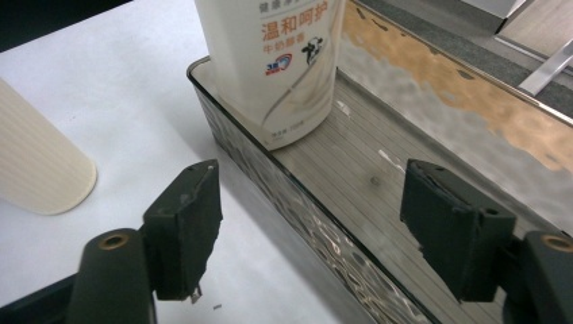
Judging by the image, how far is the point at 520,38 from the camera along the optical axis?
1332 millimetres

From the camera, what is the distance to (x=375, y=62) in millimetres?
266

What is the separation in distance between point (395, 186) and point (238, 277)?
0.14 meters

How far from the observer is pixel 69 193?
0.731 ft

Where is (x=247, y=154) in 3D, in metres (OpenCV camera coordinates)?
(-0.025, -0.005, 0.198)

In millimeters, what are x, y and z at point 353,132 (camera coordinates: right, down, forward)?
(61, -27, 264)

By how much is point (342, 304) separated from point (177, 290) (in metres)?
0.15

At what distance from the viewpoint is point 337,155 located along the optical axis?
25.1 cm

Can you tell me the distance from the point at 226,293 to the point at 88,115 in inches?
8.70

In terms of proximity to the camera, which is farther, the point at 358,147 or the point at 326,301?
the point at 358,147

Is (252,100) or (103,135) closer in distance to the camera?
(252,100)

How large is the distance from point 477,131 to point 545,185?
0.186 ft

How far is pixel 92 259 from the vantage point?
2.36 inches

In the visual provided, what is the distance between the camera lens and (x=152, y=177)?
0.805 feet

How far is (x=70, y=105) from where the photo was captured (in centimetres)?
29.1

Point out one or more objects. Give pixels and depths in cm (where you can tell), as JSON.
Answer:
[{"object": "blue-capped white bottle", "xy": [270, 61], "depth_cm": 17.5}, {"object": "tray wall", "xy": [284, 196]}]

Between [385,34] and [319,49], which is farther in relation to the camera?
[385,34]

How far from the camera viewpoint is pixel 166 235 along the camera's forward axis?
69 mm
